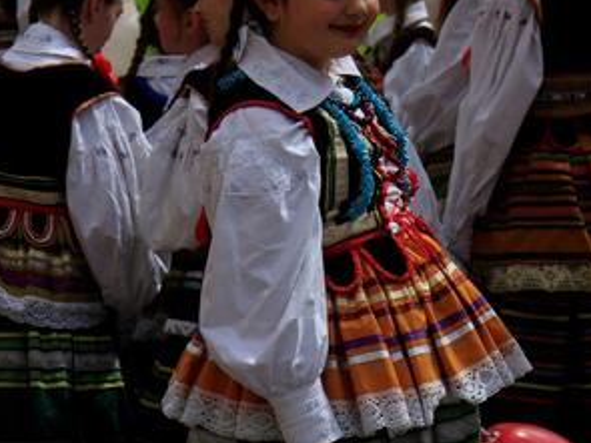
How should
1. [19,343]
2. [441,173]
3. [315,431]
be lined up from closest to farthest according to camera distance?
1. [315,431]
2. [19,343]
3. [441,173]

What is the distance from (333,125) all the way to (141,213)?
92cm

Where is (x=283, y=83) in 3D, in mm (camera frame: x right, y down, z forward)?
(-21, -238, 3450)

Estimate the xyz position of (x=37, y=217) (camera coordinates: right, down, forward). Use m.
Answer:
(-0.56, -0.01, 4.39)

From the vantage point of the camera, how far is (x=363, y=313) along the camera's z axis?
3438 mm

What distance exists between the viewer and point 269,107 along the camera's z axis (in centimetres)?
341

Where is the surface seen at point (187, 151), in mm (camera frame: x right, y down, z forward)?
(-222, -144, 4117)

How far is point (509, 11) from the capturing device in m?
4.46

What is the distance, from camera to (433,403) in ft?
11.3

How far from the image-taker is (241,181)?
332 cm

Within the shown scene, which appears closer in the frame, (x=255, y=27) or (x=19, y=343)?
(x=255, y=27)

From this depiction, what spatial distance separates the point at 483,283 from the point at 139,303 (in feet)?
2.57

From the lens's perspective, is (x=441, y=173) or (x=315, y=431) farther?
(x=441, y=173)

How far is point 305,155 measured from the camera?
3.36 meters

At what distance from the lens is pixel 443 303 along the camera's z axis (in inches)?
140

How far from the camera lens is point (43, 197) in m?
4.39

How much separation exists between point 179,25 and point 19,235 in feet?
3.67

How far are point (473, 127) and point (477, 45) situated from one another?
0.21m

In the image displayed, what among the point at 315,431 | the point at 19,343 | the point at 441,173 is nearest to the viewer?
the point at 315,431

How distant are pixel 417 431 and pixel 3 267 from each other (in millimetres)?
1253

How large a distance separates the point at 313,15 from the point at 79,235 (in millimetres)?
1104

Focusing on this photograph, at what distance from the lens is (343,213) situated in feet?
11.5
